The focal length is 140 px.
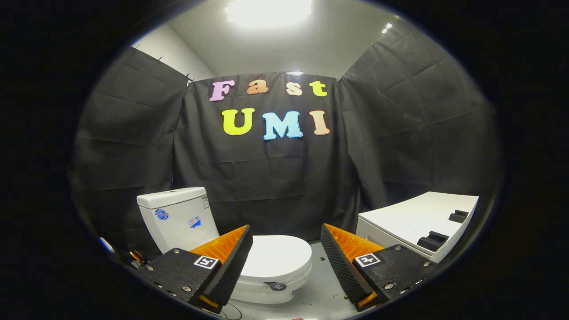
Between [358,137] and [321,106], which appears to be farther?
[321,106]

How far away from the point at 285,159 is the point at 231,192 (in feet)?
1.92

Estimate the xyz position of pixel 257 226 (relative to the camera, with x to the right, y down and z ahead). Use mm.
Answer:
(-288, 679, 1163)

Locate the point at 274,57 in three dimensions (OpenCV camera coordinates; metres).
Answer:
(-0.274, -2.408, 2.073)

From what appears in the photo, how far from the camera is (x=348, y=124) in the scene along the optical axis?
118.7 centimetres

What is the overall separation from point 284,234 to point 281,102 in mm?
1481

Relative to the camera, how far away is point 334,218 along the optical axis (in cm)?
124.3

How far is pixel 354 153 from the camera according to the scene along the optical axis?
1072mm

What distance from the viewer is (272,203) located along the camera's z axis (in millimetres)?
1206

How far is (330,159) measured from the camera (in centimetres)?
129.8

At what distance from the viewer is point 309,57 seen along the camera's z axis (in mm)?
2029

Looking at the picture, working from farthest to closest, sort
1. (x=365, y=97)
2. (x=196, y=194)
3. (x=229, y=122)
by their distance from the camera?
(x=229, y=122) > (x=365, y=97) > (x=196, y=194)

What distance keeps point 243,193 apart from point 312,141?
82.9 centimetres

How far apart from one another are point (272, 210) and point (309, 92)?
57.19 inches

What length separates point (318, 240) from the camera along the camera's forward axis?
1199mm

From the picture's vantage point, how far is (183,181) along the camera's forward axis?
100.7 cm

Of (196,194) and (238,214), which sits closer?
(196,194)

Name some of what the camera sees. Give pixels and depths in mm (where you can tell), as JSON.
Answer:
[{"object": "white table", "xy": [413, 220]}, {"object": "tank", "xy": [178, 218], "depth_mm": 373}, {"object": "ceiling light", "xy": [266, 11]}, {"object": "toilet lid", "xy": [276, 258]}]
